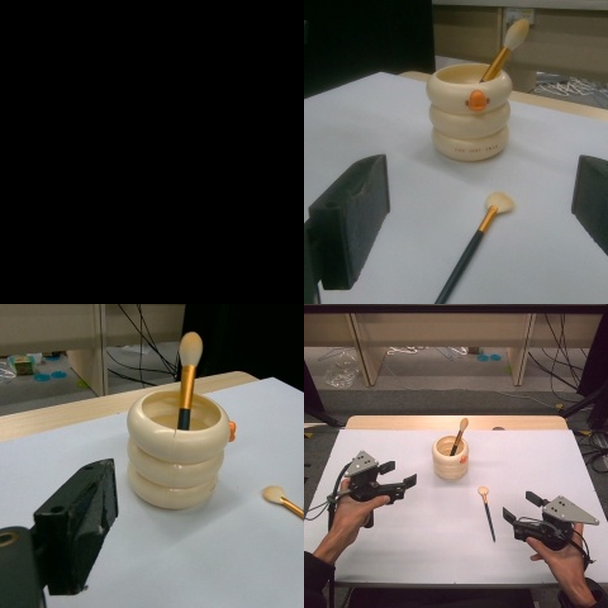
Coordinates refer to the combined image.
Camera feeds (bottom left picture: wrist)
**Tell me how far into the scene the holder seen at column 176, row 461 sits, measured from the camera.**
24.9 centimetres

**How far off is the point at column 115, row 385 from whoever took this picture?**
201.8 centimetres

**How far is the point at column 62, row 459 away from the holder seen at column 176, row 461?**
16.7 centimetres

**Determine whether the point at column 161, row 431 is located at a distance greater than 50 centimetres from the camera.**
No

